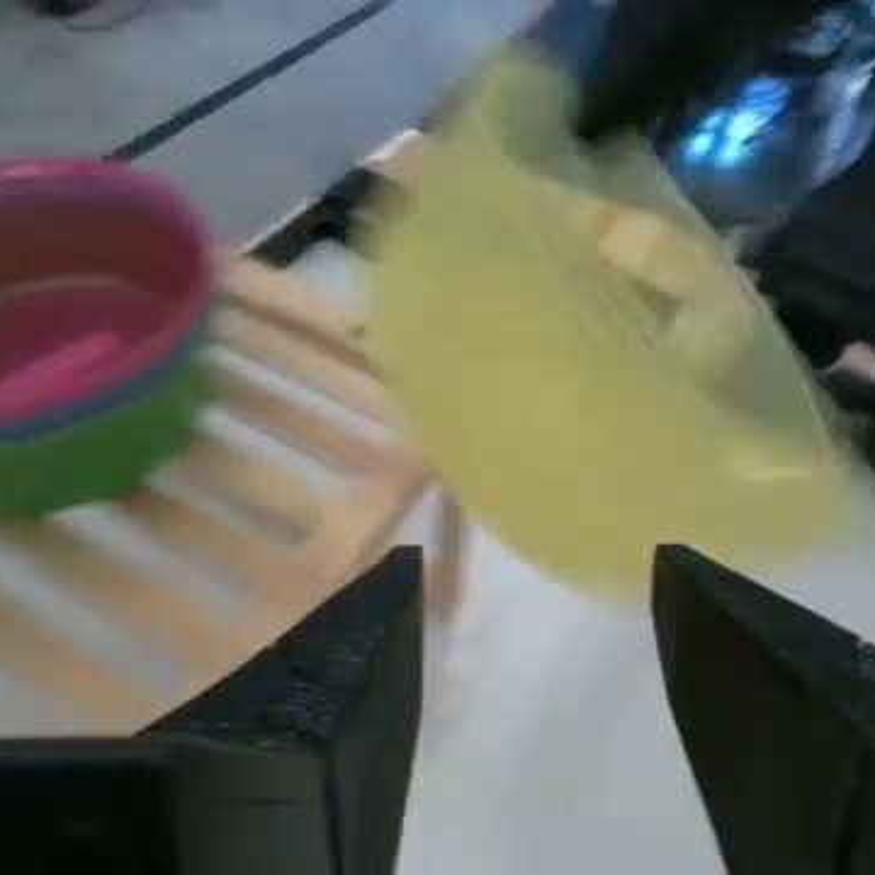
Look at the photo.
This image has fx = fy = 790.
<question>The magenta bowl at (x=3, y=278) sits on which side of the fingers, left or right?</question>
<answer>left</answer>
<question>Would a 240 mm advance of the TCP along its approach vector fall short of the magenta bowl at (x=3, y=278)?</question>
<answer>no</answer>
